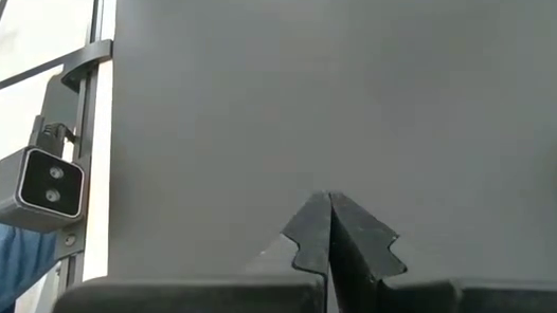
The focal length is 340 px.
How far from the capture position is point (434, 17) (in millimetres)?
241

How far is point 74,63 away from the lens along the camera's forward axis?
339mm

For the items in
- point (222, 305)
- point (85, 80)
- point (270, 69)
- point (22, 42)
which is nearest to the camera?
point (222, 305)

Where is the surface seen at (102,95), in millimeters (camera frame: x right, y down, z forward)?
(-160, -56, 318)

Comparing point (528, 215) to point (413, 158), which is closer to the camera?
point (528, 215)

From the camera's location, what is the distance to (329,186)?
0.211m

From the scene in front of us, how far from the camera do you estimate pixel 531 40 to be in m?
0.210

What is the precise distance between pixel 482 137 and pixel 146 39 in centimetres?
30.2

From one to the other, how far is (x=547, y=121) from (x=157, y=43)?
31.5 centimetres

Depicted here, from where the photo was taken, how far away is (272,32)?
0.287 metres

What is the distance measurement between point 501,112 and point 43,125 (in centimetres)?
32.2

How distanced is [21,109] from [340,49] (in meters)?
1.884

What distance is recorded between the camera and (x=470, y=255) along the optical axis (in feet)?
0.560

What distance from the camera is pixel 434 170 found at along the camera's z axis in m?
0.195

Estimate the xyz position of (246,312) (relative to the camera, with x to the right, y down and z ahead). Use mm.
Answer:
(-3, 16, 35)

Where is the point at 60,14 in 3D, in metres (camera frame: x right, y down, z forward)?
(-1.218, -0.800, 1.951)

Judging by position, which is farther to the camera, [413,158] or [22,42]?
[22,42]

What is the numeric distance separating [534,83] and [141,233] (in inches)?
10.64

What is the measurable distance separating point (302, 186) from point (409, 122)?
79 mm

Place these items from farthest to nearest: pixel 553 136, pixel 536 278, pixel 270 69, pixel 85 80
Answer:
pixel 85 80 > pixel 270 69 > pixel 553 136 > pixel 536 278

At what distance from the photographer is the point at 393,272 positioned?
0.194 feet

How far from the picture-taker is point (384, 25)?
0.252m
